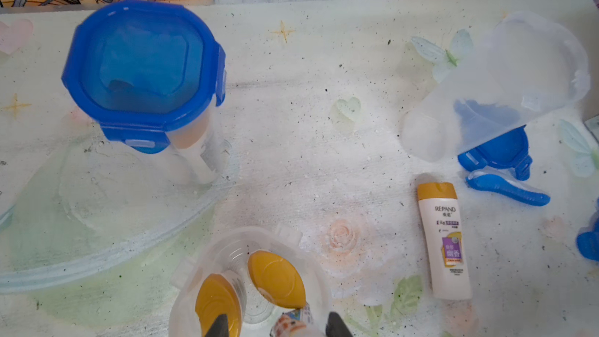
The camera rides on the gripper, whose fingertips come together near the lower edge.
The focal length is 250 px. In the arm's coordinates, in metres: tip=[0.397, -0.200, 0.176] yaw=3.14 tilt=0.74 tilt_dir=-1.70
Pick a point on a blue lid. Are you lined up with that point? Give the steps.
Blue lid: pixel (143, 63)
Going straight down, the gripper lands at: (280, 329)
Gap right in the picture ~ -0.079 m
Gap up in the picture ~ 0.134 m
Picture right, in the arm's axes = (cos(yaw), sin(yaw)) = (cos(3.14), sin(3.14)) = (-1.000, 0.002)
Picture up, in the arm's axes = (-sin(yaw), cos(yaw)) = (-0.002, -1.000)
Move = gap right * picture right + gap up * picture up = -0.079 * (-1.000, 0.002) + 0.134 * (-0.002, -1.000) = (0.079, -0.134) m
Target = tip + move = (0.397, -0.200) + (0.079, -0.134) = (0.476, -0.334) m
Length of the move = sqrt(0.079**2 + (-0.134)**2) = 0.156 m
Lined up (within 0.02 m)? 0.156 >= 0.02, so no
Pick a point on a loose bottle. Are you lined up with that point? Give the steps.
Loose bottle: pixel (444, 243)
Going straight down, the gripper lands at: (280, 329)
Gap right in the picture ~ 0.193 m
Gap up in the picture ~ 0.039 m
Picture right, in the arm's axes = (cos(yaw), sin(yaw)) = (cos(3.14), sin(3.14)) = (-1.000, 0.002)
Picture up, in the arm's axes = (-sin(yaw), cos(yaw)) = (-0.002, -1.000)
Move = gap right * picture right + gap up * picture up = 0.193 * (-1.000, 0.002) + 0.039 * (-0.002, -1.000) = (-0.193, -0.039) m
Target = tip + move = (0.397, -0.200) + (-0.193, -0.039) = (0.204, -0.239) m
Length of the move = sqrt((-0.193)**2 + (-0.039)**2) = 0.197 m
Lined up (within 0.02 m)? 0.197 >= 0.02, so no
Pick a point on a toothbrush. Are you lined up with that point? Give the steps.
Toothbrush: pixel (508, 191)
Going straight down, the gripper lands at: (280, 329)
Gap right in the picture ~ 0.304 m
Gap up in the picture ~ 0.098 m
Picture right, in the arm's axes = (cos(yaw), sin(yaw)) = (cos(3.14), sin(3.14)) = (-1.000, 0.002)
Picture up, in the arm's axes = (-sin(yaw), cos(yaw)) = (-0.002, -1.000)
Move = gap right * picture right + gap up * picture up = 0.304 * (-1.000, 0.002) + 0.098 * (-0.002, -1.000) = (-0.304, -0.097) m
Target = tip + move = (0.397, -0.200) + (-0.304, -0.097) = (0.093, -0.297) m
Length of the move = sqrt((-0.304)**2 + (-0.097)**2) = 0.319 m
Lined up (within 0.02 m)? 0.319 >= 0.02, so no
